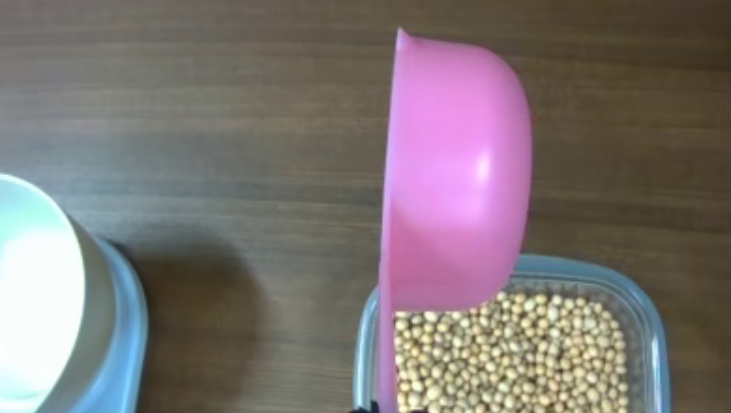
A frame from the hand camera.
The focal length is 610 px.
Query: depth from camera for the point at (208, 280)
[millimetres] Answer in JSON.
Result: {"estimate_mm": 435}
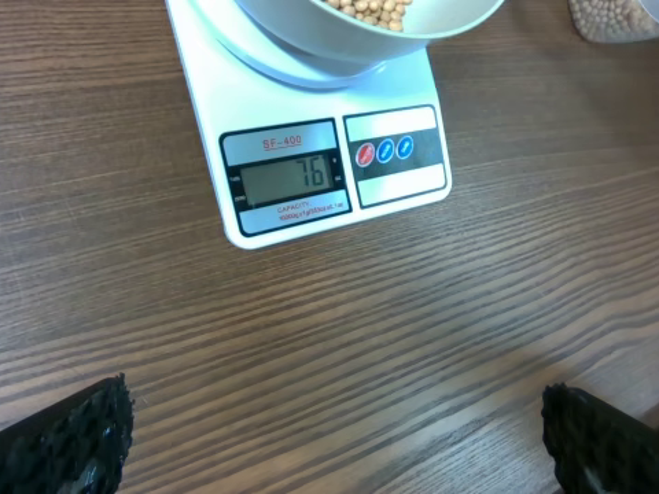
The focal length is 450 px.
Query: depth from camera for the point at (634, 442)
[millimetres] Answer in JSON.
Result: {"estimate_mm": 69}
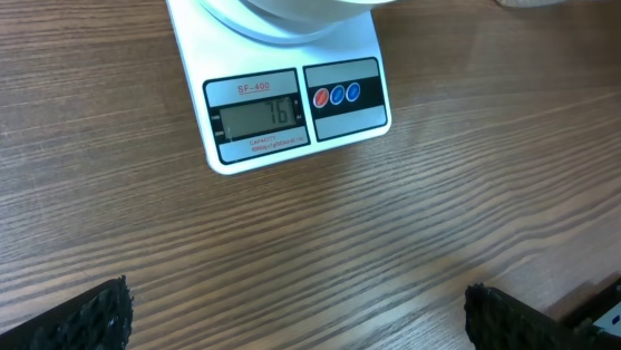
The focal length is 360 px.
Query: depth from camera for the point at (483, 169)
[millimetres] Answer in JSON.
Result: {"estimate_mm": 359}
